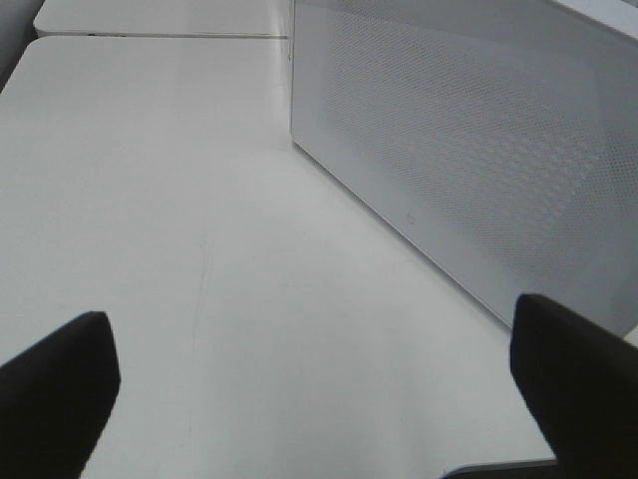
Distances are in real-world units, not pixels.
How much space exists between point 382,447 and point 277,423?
0.07 m

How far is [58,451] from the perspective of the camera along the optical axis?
0.314 ft

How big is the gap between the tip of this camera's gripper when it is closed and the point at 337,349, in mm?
278

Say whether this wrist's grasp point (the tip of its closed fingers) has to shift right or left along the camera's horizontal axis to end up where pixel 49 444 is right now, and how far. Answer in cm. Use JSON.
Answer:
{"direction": "left", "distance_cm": 5.0}

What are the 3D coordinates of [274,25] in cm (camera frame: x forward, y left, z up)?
(72.3, 6.2, 28.1)

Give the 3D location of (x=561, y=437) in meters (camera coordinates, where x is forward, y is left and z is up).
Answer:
(0.103, -0.051, -0.046)

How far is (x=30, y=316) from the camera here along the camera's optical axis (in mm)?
400

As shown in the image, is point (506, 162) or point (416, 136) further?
point (416, 136)

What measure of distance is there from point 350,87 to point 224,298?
21.0 cm

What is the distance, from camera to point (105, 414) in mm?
115

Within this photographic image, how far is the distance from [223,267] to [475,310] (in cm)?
22.0

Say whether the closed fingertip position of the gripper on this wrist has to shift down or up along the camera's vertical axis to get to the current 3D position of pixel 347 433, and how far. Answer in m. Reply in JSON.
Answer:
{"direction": "down", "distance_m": 0.120}

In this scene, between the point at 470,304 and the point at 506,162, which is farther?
the point at 470,304

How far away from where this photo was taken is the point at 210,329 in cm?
39.7

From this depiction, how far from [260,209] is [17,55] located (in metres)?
0.46

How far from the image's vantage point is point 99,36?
27.07 inches

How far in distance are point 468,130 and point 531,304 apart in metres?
0.25

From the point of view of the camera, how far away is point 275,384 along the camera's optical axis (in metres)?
0.37

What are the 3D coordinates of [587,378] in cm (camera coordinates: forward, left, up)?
(9.3, -5.1, -3.0)

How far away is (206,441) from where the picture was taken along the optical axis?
0.34 metres

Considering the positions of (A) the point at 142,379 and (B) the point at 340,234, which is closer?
(A) the point at 142,379

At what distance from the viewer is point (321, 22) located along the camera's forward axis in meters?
0.42

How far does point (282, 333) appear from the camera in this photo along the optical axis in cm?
39.7

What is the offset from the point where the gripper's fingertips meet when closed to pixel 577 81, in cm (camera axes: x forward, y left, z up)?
(15.0, -14.2, 10.6)

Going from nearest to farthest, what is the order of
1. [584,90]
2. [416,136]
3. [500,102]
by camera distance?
1. [584,90]
2. [500,102]
3. [416,136]

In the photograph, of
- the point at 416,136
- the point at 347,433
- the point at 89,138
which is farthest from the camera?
the point at 89,138

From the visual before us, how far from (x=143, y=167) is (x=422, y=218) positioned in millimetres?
294
